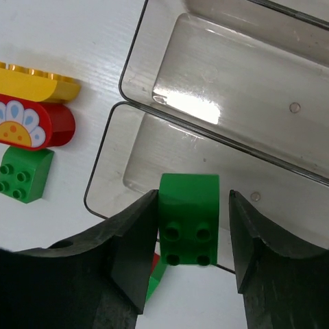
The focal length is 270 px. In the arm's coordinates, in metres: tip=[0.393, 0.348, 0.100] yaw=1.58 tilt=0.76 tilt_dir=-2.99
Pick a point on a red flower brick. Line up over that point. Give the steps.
Red flower brick: at (20, 123)
Going straight down, the gripper lands at: (193, 197)
Gap right in the picture ≈ -0.143 m
Gap up in the picture ≈ 0.042 m
Picture right, in the arm's axes = (cos(yaw), sin(yaw)) = (cos(1.58), sin(1.58)) = (-0.009, 1.000)
Picture up, in the arm's axes = (-sin(yaw), cos(yaw)) = (-1.000, -0.009)
Move = gap right · picture right + gap up · picture up = -0.143 · (-0.009, 1.000) + 0.042 · (-1.000, -0.009) = (-0.041, -0.143) m
New position = tip + move = (0.393, 0.348) + (-0.041, -0.143) = (0.352, 0.205) m
Distance to move = √((-0.041)² + (-0.143)²) = 0.149 m
Already lined up (within 0.02 m)? 0.149 ≥ 0.02, so no
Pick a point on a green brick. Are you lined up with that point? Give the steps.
Green brick: at (23, 174)
Going straight down, the gripper lands at: (193, 197)
Gap right in the picture ≈ -0.155 m
Gap up in the picture ≈ -0.001 m
Picture right, in the arm's axes = (cos(yaw), sin(yaw)) = (cos(1.58), sin(1.58)) = (-0.009, 1.000)
Picture up, in the arm's axes = (-sin(yaw), cos(yaw)) = (-1.000, -0.009)
Move = gap right · picture right + gap up · picture up = -0.155 · (-0.009, 1.000) + (-0.001) · (-1.000, -0.009) = (0.002, -0.155) m
New position = tip + move = (0.393, 0.348) + (0.002, -0.155) = (0.395, 0.193) m
Distance to move = √(0.002² + (-0.155)²) = 0.155 m
Lined up (within 0.02 m)? 0.155 ≥ 0.02, so no
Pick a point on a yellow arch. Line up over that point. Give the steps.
Yellow arch: at (30, 78)
Going straight down, the gripper lands at: (193, 197)
Gap right in the picture ≈ -0.131 m
Gap up in the picture ≈ 0.075 m
Picture right, in the arm's axes = (cos(yaw), sin(yaw)) = (cos(1.58), sin(1.58)) = (-0.009, 1.000)
Picture up, in the arm's axes = (-sin(yaw), cos(yaw)) = (-1.000, -0.009)
Move = gap right · picture right + gap up · picture up = -0.131 · (-0.009, 1.000) + 0.075 · (-1.000, -0.009) = (-0.074, -0.132) m
New position = tip + move = (0.393, 0.348) + (-0.074, -0.132) = (0.319, 0.216) m
Distance to move = √((-0.074)² + (-0.132)²) = 0.151 m
Already lined up (within 0.02 m)? 0.151 ≥ 0.02, so no
